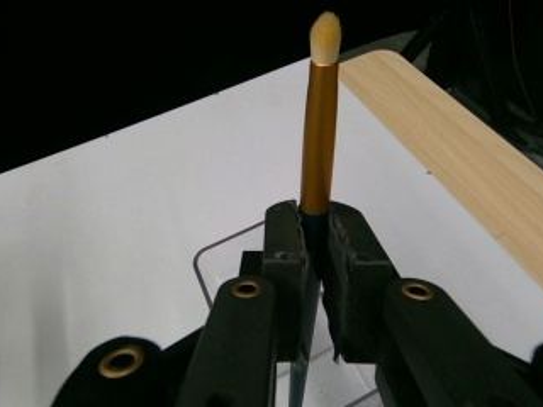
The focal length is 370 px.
distance camera to the gold ferrule (inches) = 3.2
max dimension of the gold ferrule (inches) = 1.4
